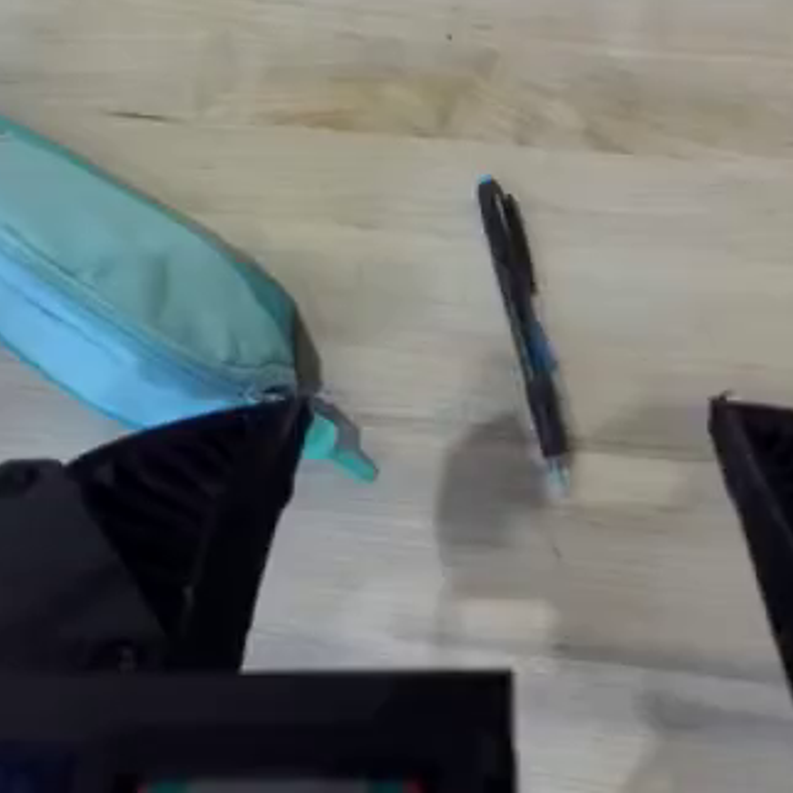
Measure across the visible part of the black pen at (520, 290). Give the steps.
Actual span ≈ 14.2 cm
Edges: (492, 180), (569, 485)
Span in pixels = √((569 − 492)² + (485 − 180)²) = 315 px
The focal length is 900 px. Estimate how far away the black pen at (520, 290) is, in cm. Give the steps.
Depth = focal length × actual span ÷ span in pixels = 900 × 14.2 ÷ 315 = 40.6 cm
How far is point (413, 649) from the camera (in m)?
0.392
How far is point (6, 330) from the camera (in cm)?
35.4
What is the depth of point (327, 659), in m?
0.394
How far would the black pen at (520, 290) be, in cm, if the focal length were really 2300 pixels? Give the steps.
Depth = focal length × actual span ÷ span in pixels = 2300 × 14.2 ÷ 315 = 103.7 cm
